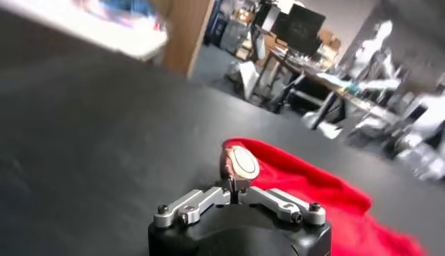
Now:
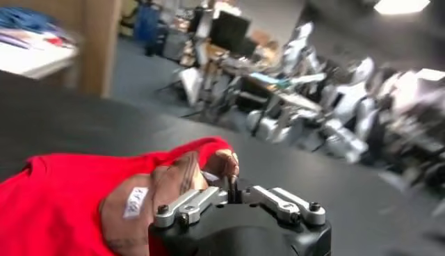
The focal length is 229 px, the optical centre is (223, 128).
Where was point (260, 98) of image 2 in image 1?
[317, 100]
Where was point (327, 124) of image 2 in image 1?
[403, 139]
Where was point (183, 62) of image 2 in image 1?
[238, 54]
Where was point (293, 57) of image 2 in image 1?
[364, 59]
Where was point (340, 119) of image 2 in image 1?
[420, 133]
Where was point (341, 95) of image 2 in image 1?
[423, 108]
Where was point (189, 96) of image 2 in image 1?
[245, 90]
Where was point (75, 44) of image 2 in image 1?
[167, 31]
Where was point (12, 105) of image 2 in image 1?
[145, 85]
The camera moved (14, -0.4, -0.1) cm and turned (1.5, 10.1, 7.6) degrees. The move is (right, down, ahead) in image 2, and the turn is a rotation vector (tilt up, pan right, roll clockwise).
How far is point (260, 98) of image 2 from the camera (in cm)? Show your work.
Match in image 1: (317, 100)
Lens distortion: small
Corrected for the turn = (317, 100) rotated by (-1.5, -10.1, -7.6) degrees = (269, 98)
Disparity in x = 269 − 260 = 9 px, too small to triangulate
Depth ≈ 410.5 cm
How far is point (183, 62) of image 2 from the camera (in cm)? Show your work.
Match in image 1: (238, 54)
Lens distortion: small
Corrected for the turn = (238, 54) rotated by (-1.5, -10.1, -7.6) degrees = (188, 61)
Disparity in x = 188 − 183 = 5 px, too small to triangulate
Depth ≈ 586.6 cm
